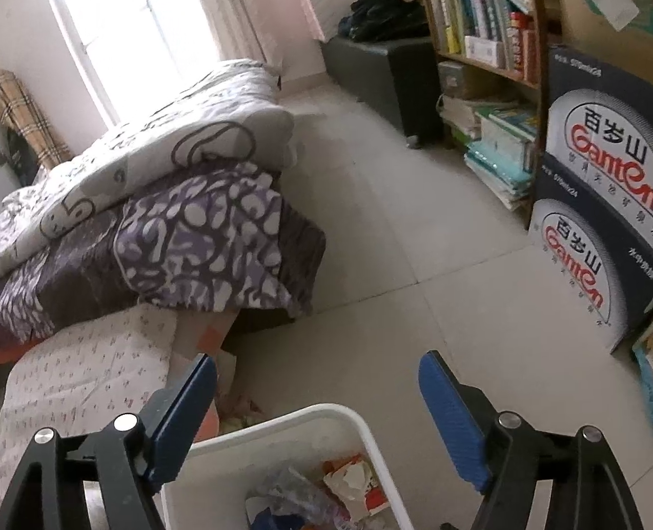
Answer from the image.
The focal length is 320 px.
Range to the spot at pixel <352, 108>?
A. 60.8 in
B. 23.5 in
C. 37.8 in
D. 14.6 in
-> A.
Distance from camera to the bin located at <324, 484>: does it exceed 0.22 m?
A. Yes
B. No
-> A.
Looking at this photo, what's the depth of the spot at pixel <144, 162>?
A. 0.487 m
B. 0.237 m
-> A.
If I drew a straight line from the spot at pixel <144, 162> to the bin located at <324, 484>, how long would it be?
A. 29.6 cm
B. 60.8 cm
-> B.
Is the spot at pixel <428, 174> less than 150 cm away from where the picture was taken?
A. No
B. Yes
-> B.
